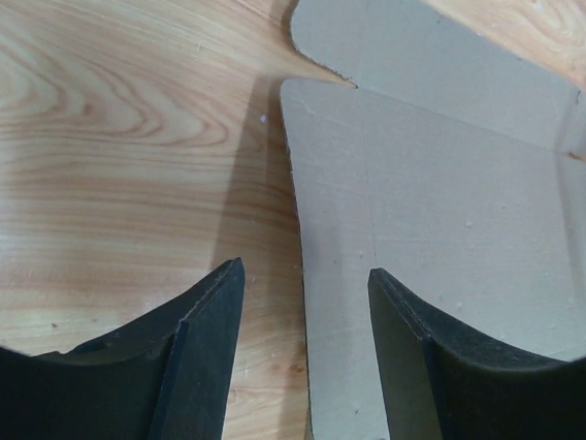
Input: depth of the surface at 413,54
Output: Looks like 9.5 inches.
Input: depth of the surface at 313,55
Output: Looks like 8.0 inches.
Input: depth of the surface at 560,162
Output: Looks like 13.7 inches.
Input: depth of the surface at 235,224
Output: Looks like 7.6 inches.
